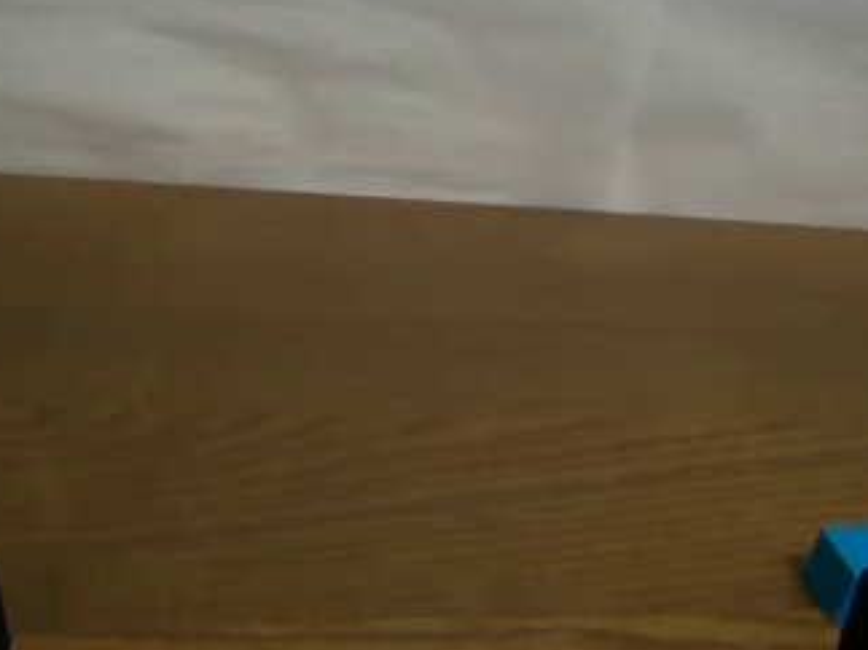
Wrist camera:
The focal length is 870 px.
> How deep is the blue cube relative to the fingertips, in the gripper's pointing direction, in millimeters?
I'd say 200 mm.
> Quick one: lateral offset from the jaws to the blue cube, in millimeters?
Maybe 160 mm to the right.
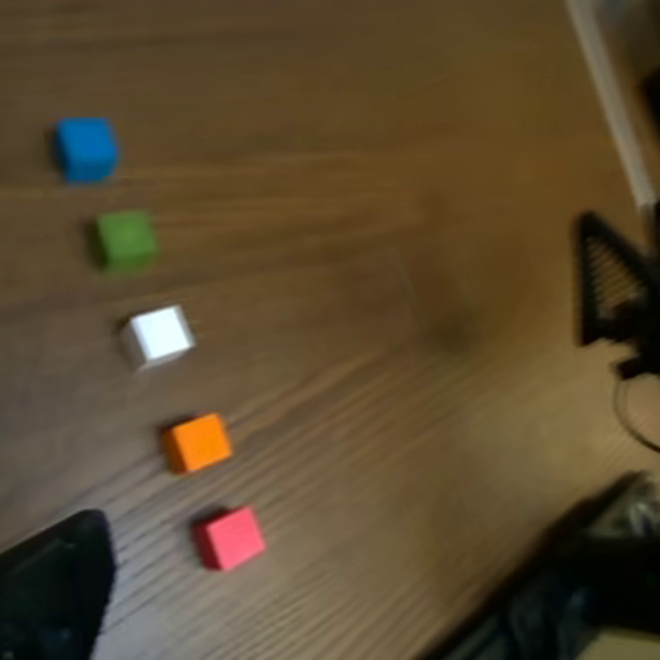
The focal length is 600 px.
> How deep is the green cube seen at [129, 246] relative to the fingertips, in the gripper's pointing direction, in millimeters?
I'd say 257 mm.
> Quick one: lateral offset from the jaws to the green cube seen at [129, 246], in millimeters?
Maybe 168 mm to the left.
